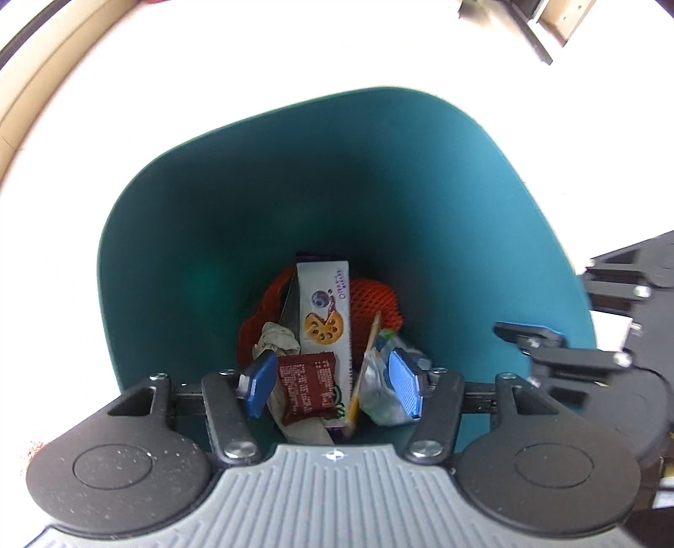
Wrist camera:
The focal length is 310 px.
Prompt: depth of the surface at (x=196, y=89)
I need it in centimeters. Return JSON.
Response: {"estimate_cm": 47.6}

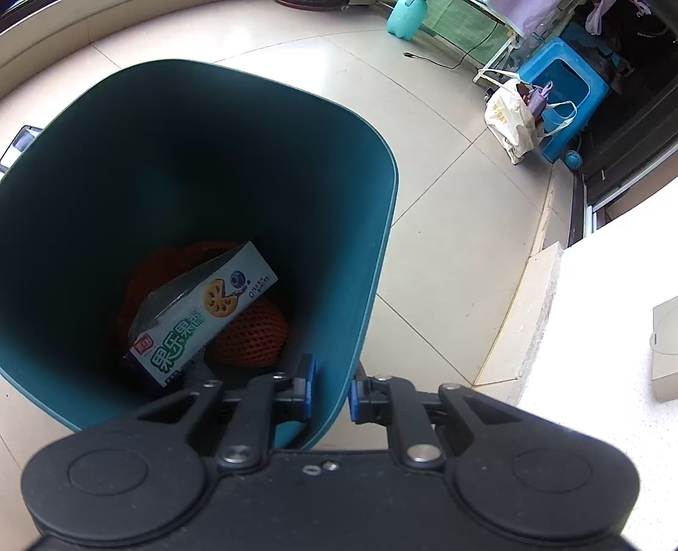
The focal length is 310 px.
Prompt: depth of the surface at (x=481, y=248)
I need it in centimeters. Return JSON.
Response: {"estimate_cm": 55.6}

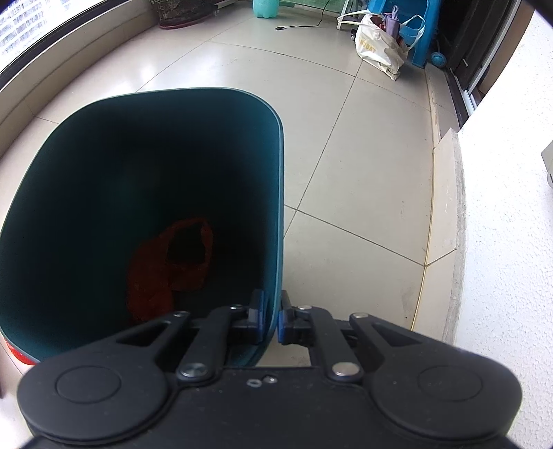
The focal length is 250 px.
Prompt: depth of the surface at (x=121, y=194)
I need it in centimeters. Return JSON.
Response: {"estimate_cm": 22.1}

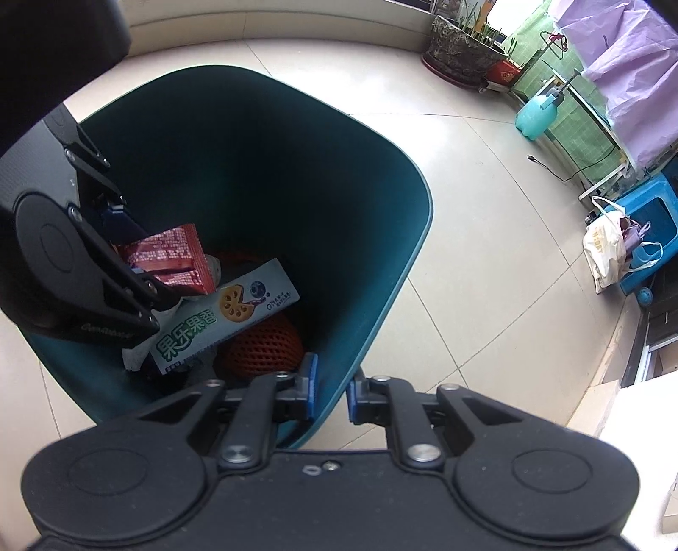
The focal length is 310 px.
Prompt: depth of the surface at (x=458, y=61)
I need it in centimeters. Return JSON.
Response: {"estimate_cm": 83.4}

